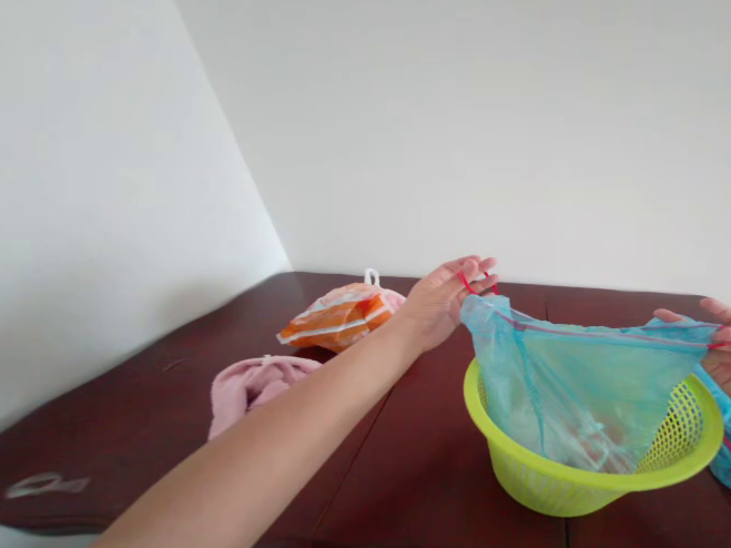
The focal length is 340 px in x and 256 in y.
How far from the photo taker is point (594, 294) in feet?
2.44

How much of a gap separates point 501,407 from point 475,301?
149 millimetres

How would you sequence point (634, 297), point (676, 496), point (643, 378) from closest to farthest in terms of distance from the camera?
point (643, 378) < point (676, 496) < point (634, 297)

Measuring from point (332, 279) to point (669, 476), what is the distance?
140.2 cm

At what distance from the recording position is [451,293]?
1.270 feet

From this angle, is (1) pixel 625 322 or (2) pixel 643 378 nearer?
(2) pixel 643 378

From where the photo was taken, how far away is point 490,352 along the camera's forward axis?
1.072ft

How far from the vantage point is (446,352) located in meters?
0.61

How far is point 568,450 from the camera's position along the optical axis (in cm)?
29.1

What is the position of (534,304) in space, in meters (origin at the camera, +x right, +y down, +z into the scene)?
(0.434, 0.100, 0.851)

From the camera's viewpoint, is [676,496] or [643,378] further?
[676,496]

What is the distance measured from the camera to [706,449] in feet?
0.62

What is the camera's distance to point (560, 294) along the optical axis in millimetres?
809

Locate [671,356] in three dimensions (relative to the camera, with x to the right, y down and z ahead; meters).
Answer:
(0.277, 0.099, 0.242)

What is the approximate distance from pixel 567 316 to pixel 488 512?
616mm

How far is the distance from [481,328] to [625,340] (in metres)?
0.15

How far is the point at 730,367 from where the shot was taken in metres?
0.22

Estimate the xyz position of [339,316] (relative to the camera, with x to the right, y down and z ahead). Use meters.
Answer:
(-0.047, 0.106, 0.703)

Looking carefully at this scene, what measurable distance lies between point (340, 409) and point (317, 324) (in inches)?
15.48

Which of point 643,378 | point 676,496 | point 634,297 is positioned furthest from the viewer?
point 634,297

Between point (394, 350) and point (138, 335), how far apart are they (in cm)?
67.5

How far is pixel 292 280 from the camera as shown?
138.5 cm
